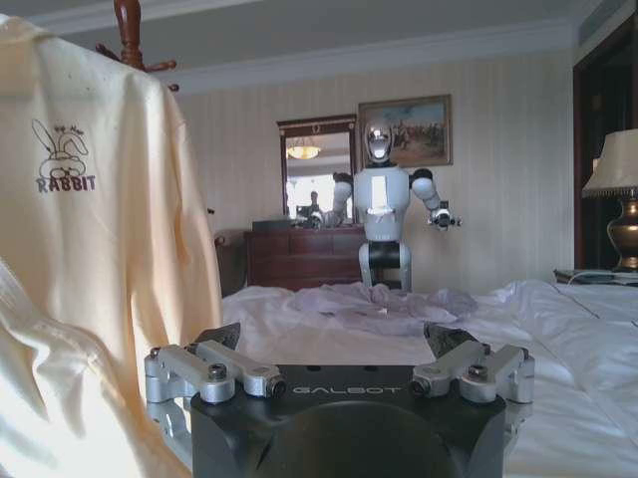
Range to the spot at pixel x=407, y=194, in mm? About 1976 millimetres
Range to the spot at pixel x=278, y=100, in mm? About 3701 millimetres
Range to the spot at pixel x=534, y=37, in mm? About 3196 millimetres
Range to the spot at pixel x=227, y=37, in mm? About 3210 millimetres
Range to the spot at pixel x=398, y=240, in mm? About 2064 millimetres
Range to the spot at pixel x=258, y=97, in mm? About 3739 millimetres
